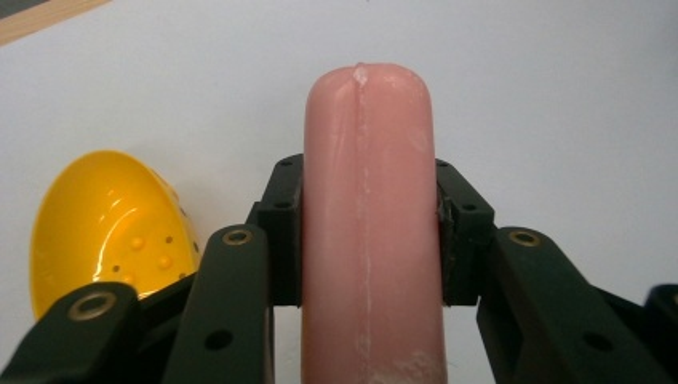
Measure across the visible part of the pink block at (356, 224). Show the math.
True size ≈ 3.2 cm
Opposite edges: (303, 224), (437, 224)
Size in pixels = 437 − 303 = 134 px
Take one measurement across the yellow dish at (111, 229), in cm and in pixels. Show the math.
True size ≈ 7.0 cm
Opposite edges: (33, 241), (182, 212)
Size in pixels = √((182 − 33)² + (241 − 212)²) = 152 px
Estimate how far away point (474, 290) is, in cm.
8.3
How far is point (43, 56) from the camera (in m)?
0.277
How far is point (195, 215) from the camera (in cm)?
23.0
